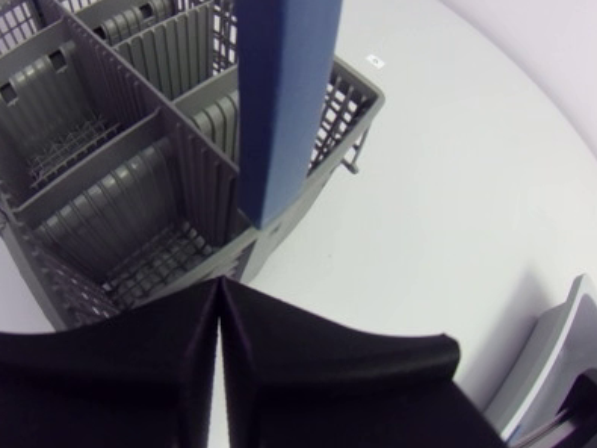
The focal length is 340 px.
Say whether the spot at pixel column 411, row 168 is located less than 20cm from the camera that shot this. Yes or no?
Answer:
No
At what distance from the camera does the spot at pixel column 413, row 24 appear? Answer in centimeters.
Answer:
37.9cm
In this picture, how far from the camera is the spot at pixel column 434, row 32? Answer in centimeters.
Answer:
38.5cm
